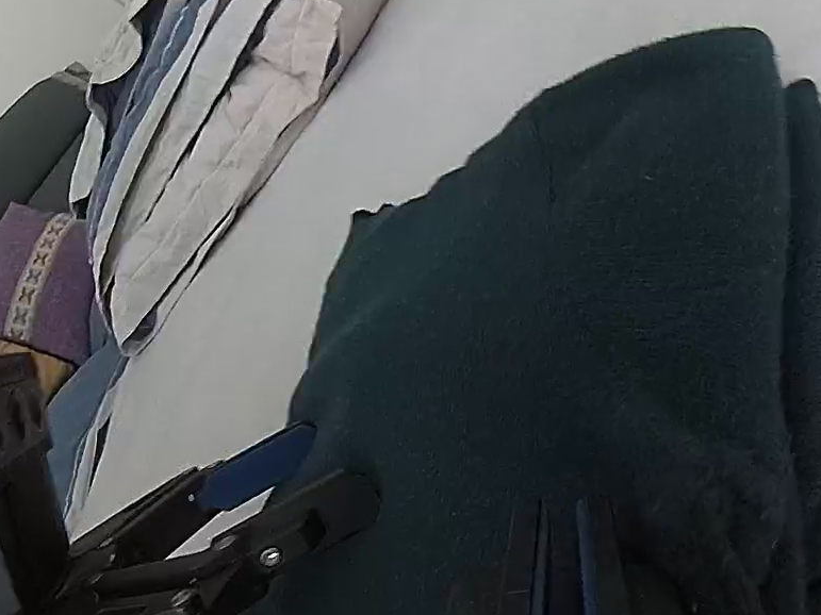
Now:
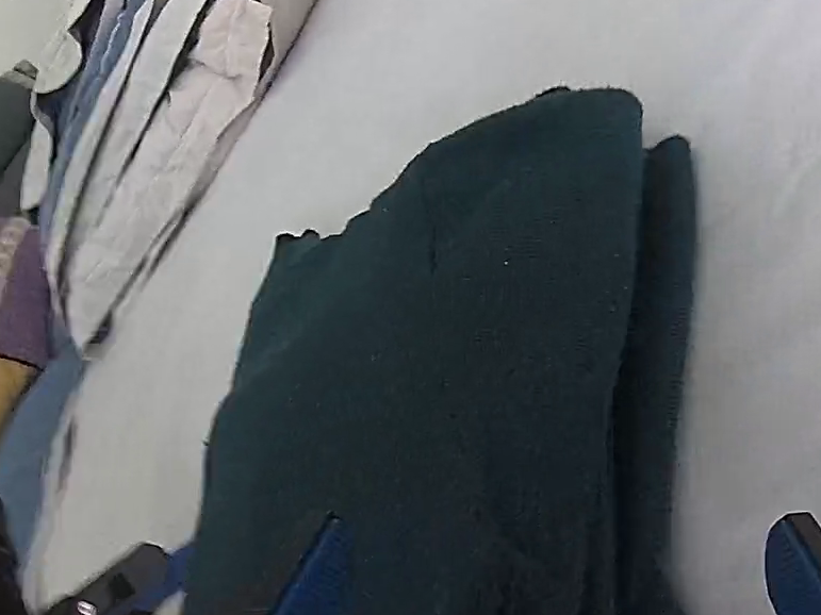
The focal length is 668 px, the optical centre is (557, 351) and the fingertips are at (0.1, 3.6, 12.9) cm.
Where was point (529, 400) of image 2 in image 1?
[678, 311]
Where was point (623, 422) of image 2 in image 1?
[789, 336]
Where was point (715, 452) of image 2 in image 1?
out of view
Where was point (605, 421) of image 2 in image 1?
[775, 331]
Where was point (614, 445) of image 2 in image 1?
[783, 359]
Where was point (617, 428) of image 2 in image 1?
[785, 340]
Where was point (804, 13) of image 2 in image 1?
out of view
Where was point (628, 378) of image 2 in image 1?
[791, 290]
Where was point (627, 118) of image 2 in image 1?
[761, 51]
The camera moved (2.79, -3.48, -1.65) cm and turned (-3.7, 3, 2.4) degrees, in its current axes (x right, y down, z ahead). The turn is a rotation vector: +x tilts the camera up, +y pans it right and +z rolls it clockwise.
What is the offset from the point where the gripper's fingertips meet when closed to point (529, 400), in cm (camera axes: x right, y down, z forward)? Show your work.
Same point in image 1: (678, 311)
Lens distortion: small
With the camera's turn undone = (678, 311) rotated by (3.7, -3, -2.4) degrees = (640, 264)
Shift in y = 264 - 400 = -136 px
Pixels from centre = 264 - 351 = -87 px
Depth = (focal length * move down - pixels from centre * move ahead) / shift = (668 * (-3.48) - (-87) * (-1.65)) / (-136) = (-2324.64 - 143.55) / (-136) = -2468.19 / (-136) = 18.1 cm
Right of the camera = (x - centre x) * depth / focal length = (529 - 557) * 18.1 / 668 = -0.8 cm
Down from the camera = (y - centre y) * depth / focal length = (400 - 351) * 18.1 / 668 = 1.3 cm
From the fingertips = (right, down, depth) - fingertips = (-0.8, 1.3, 18.1) - (0.1, 3.6, 12.9) = (-0.9, -2.3, 5.2) cm
Would the fingertips close on that exact spot? no
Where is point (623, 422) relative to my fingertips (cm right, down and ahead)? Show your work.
Same point in image 1: (789, 336)
Lens distortion: small
With the camera's turn undone = (789, 336) rotated by (3.7, -3, -2.4) degrees = (750, 284)
Shift in y = 284 - 422 = -138 px
Pixels from centre = 284 - 351 = -67 px
Depth = (focal length * move down - pixels from centre * move ahead) / shift = (668 * (-3.48) - (-67) * (-1.65)) / (-138) = (-2324.64 - 110.55) / (-138) = -2435.19 / (-138) = 17.6 cm
Right of the camera = (x - centre x) * depth / focal length = (623 - 557) * 17.6 / 668 = 1.7 cm
Down from the camera = (y - centre y) * depth / focal length = (422 - 351) * 17.6 / 668 = 1.9 cm
From the fingertips = (right, down, depth) - fingertips = (1.7, 1.9, 17.6) - (0.1, 3.6, 12.9) = (1.6, -1.7, 4.7) cm
Would the fingertips close on that exact spot? no
